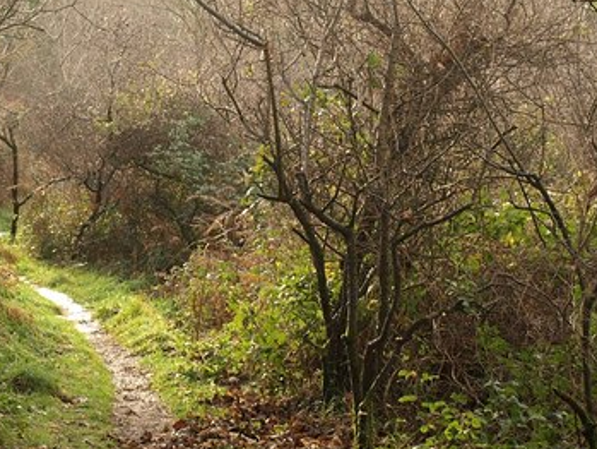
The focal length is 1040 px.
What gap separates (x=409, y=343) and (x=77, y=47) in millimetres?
25222

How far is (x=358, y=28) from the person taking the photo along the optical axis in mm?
10858

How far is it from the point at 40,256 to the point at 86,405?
644 inches

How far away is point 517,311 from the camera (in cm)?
1076

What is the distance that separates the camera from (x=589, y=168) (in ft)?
35.6

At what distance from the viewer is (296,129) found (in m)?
11.1

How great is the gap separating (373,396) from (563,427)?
2013 millimetres

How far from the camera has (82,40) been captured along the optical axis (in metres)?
33.5

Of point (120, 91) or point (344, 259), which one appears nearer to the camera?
point (344, 259)

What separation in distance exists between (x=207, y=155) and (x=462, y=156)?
541 inches

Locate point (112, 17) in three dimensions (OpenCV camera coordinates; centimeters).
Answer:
(-624, -690, 3542)

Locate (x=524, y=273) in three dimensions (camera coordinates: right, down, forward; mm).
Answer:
(2418, 522, 11083)

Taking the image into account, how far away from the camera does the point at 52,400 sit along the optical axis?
1117cm

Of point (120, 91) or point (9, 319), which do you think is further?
point (120, 91)

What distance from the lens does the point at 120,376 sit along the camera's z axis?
1407 cm

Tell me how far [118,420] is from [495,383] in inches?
180

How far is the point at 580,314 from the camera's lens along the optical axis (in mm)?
8237

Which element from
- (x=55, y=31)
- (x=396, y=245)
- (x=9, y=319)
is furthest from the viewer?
(x=55, y=31)

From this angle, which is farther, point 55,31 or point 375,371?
point 55,31

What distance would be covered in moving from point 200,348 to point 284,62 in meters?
4.62

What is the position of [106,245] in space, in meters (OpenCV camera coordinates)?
(-4.67, 0.53, 25.66)

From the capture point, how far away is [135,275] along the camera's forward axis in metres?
22.9

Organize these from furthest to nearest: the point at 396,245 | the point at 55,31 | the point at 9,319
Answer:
the point at 55,31 > the point at 9,319 > the point at 396,245
